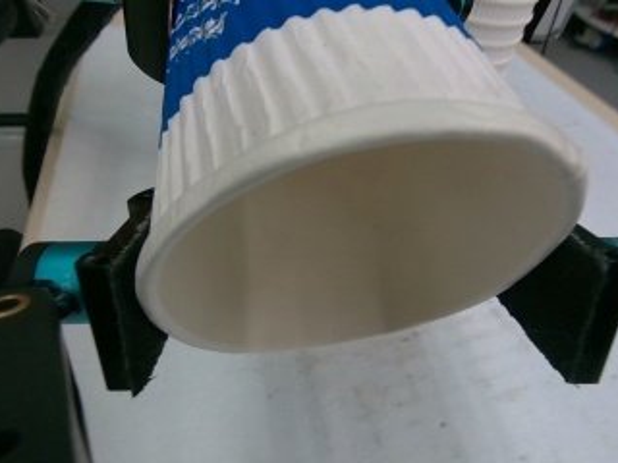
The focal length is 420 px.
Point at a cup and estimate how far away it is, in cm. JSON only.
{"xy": [315, 120], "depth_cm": 5.5}
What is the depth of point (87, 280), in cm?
7.6
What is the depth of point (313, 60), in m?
0.06
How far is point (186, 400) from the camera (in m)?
0.20
